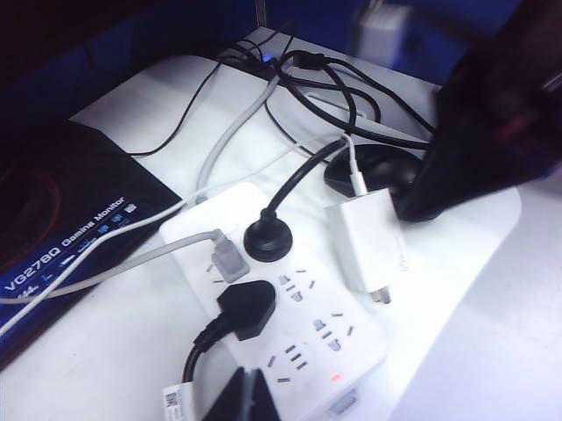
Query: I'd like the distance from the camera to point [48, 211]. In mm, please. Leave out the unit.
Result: 368
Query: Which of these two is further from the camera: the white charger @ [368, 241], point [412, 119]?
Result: point [412, 119]
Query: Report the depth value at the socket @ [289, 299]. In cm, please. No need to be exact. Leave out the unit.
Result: 28
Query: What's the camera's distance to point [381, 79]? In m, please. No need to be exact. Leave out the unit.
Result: 0.60
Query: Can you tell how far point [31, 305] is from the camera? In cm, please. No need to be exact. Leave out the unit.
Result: 30
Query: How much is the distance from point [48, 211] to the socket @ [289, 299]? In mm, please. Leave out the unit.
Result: 241
